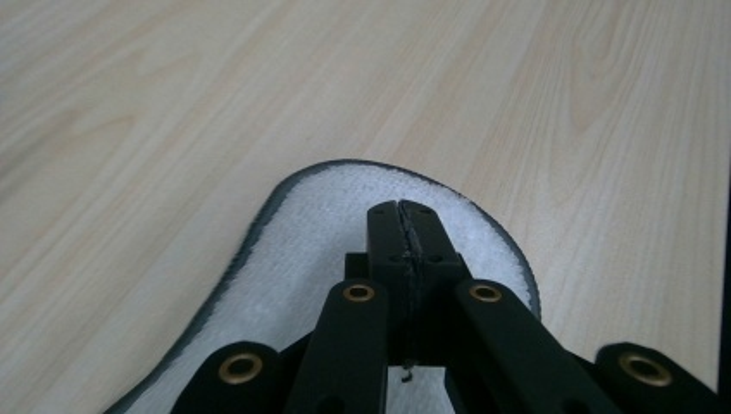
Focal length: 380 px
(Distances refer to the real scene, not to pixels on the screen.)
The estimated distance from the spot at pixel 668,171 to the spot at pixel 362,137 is 5.5 inches.
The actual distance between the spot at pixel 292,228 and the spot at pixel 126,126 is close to 3.4 inches.
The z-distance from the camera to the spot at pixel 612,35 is 8.0 inches.
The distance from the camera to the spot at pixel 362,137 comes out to 6.2 inches.
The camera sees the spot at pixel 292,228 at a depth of 4.8 inches.
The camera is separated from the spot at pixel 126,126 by 5.9 inches.
